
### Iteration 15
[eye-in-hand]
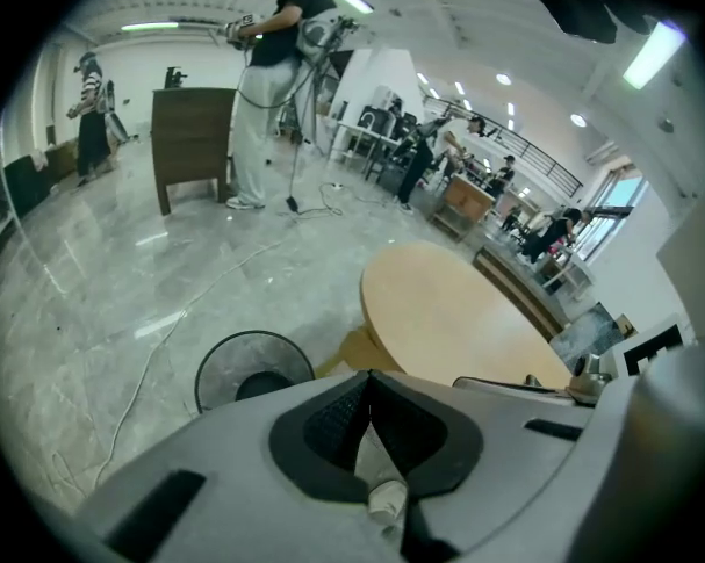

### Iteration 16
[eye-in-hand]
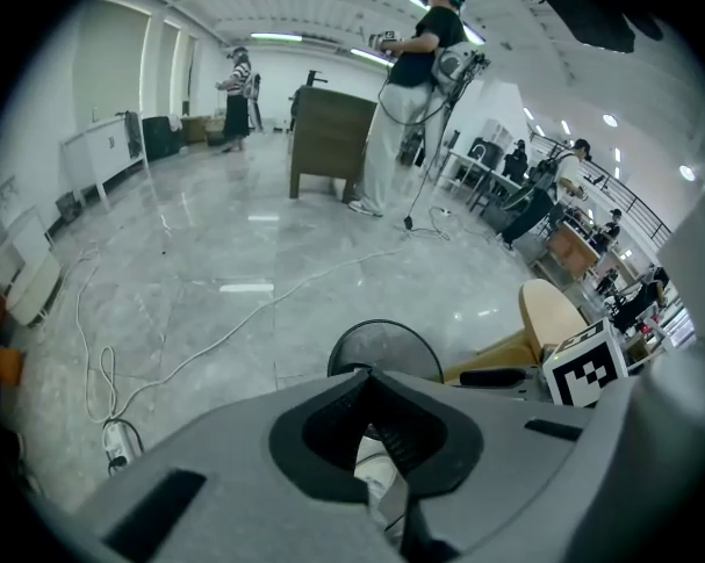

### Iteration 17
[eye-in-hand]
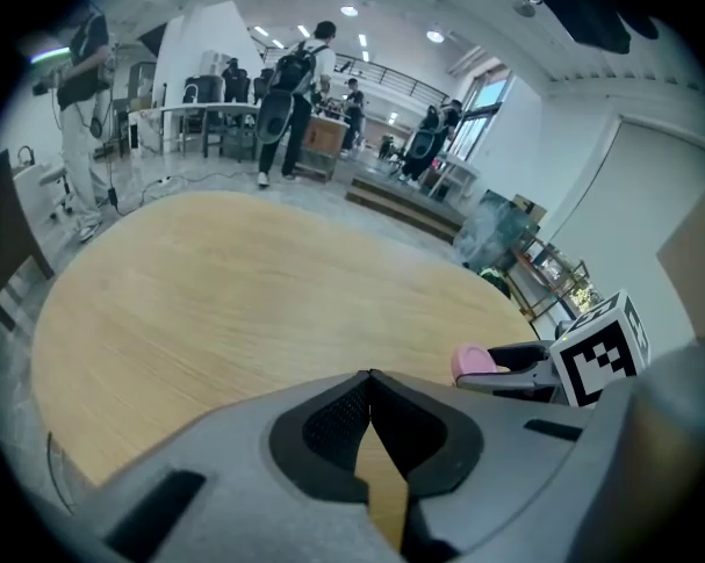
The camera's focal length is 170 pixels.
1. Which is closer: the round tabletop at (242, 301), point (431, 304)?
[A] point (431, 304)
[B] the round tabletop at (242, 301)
[B]
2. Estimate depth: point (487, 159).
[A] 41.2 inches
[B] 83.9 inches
[B]
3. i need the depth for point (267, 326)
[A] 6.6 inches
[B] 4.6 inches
[A]
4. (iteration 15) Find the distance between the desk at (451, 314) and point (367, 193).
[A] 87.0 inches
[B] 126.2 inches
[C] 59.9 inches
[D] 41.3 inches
[A]
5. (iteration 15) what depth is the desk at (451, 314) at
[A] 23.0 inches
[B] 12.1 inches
[B]
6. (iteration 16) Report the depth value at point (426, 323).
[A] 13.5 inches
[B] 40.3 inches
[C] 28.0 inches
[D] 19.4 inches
[C]
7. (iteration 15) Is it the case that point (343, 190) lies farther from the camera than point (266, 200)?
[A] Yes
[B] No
[A]
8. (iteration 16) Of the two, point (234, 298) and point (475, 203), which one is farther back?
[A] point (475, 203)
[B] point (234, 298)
[A]
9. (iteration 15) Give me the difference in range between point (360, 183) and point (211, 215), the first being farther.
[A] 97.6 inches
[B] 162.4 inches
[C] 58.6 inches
[C]
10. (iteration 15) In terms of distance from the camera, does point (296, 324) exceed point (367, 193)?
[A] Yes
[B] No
[B]
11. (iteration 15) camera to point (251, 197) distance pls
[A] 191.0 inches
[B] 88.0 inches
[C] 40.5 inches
[C]
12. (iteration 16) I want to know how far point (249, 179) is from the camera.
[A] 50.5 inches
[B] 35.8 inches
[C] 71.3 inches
[A]
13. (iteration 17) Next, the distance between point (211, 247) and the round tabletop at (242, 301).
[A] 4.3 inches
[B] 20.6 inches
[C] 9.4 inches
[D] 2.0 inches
[A]
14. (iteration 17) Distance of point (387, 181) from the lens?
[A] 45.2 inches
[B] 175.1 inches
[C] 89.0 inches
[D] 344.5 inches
[C]
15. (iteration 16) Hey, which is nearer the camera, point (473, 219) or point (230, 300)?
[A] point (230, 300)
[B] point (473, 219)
[A]
